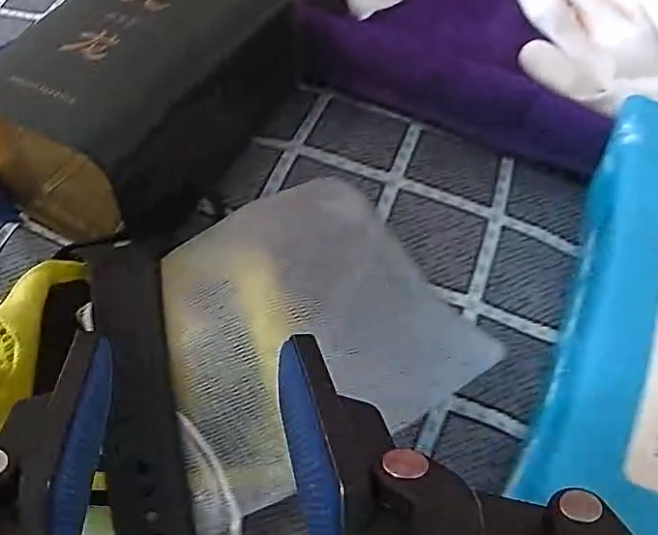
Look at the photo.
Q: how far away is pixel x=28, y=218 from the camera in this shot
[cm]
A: roughly 21.3 centimetres
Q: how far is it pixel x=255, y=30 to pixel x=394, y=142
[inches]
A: roughly 3.0 inches
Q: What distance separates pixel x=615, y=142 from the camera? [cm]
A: roughly 18.9 centimetres
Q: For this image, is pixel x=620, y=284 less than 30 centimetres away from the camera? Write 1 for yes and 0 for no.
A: 1
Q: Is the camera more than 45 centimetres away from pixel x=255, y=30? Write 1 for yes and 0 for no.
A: 0
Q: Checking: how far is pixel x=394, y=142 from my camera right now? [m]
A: roughly 0.245 metres
